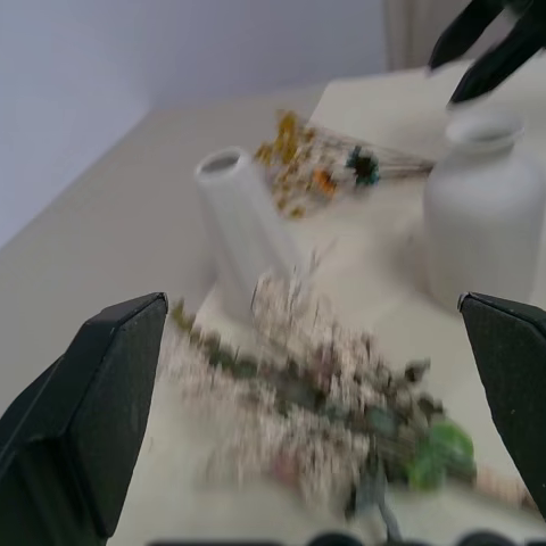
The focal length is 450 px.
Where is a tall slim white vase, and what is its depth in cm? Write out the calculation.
Position in the image: (253, 245)
Edges: (211, 240), (283, 224)
Size in pixels = √((283 − 211)² + (240 − 224)²) = 74 px
Actual size ≈ 5.7 cm
Distance from the camera = focal length × actual size ÷ size in pixels = 450 × 5.7 ÷ 74 = 34.7 cm
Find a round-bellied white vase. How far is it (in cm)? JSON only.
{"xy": [486, 192], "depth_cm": 27.1}
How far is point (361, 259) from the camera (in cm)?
41.5
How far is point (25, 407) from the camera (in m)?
0.063
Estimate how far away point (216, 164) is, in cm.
33.3
